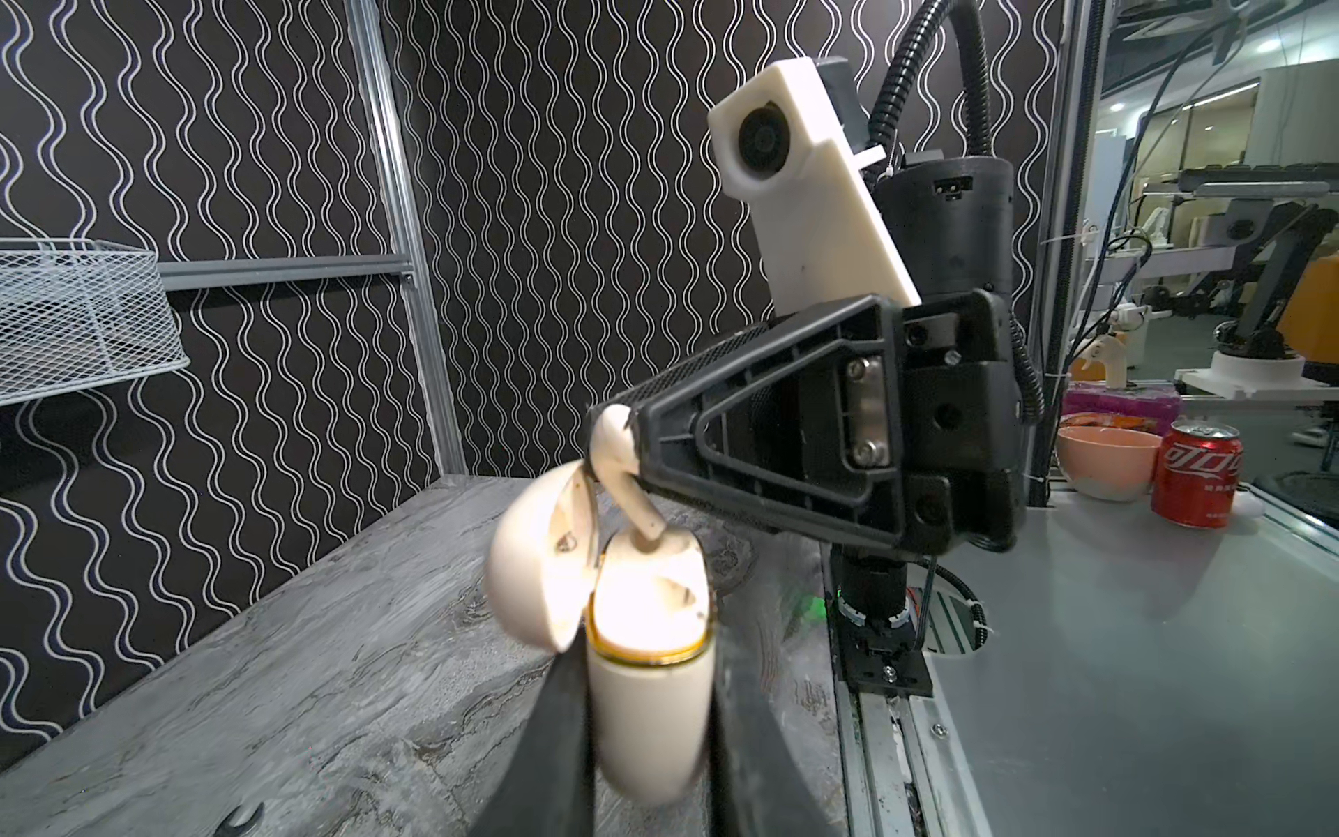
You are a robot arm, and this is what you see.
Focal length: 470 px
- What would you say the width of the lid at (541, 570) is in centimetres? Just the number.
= 2.0
